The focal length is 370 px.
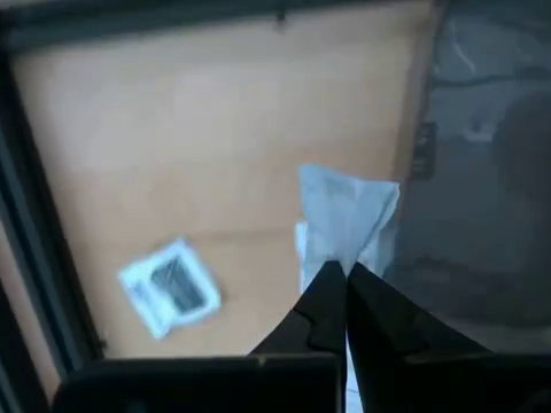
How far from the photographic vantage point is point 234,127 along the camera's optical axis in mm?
209

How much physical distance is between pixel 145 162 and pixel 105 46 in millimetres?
64

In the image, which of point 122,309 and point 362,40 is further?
point 122,309

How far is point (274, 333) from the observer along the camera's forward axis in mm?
65

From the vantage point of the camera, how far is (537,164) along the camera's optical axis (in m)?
0.191

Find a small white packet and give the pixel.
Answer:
(344,216)

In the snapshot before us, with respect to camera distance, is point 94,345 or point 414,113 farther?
point 94,345

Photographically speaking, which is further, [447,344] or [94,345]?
[94,345]

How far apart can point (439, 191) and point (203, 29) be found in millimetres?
154

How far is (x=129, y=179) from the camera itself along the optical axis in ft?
0.738

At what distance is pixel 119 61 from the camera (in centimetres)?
20.7

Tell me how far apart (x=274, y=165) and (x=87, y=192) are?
0.374ft

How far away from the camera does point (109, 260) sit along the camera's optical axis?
24.1 cm

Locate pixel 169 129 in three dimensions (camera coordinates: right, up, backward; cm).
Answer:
(-5.9, 4.3, -21.4)

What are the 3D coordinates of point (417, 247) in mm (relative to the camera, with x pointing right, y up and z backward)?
(83, -24, -212)

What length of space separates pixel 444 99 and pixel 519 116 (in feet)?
0.134

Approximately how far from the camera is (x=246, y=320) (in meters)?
0.240

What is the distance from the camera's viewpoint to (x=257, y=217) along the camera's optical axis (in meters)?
0.221
